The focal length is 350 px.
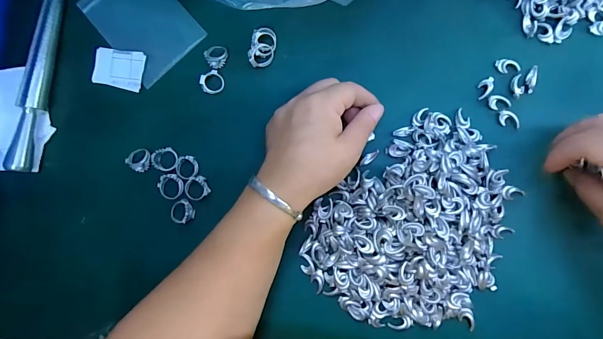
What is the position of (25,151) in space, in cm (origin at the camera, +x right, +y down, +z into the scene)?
(-26.4, -1.8, 34.8)

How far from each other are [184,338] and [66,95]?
0.271 metres

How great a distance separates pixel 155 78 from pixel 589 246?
415 mm

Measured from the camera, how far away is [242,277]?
26.6cm

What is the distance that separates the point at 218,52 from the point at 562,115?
313 millimetres

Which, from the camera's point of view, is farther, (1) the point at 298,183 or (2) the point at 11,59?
(2) the point at 11,59

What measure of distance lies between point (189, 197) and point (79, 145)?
13.5 centimetres

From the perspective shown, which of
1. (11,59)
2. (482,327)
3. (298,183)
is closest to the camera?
(298,183)

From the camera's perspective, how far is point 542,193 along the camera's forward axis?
28.1 cm

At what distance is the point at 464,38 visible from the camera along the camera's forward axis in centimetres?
30.5

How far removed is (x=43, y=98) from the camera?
352mm

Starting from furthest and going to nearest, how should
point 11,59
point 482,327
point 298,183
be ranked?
point 11,59 > point 482,327 > point 298,183

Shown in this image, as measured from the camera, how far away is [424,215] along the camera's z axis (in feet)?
0.887

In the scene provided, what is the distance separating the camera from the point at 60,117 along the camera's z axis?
36.4 cm

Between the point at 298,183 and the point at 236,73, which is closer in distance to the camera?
the point at 298,183

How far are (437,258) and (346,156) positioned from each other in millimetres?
108

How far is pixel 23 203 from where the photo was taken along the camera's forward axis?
1.188 ft

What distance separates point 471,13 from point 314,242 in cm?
25.2

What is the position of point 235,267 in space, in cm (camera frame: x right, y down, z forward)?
(-4.9, 7.3, 26.5)

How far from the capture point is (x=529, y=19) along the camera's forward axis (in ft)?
0.958

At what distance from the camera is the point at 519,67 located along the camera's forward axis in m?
0.291

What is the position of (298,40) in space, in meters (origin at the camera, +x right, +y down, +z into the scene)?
(-0.002, -0.126, 0.331)

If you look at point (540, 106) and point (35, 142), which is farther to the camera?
point (35, 142)
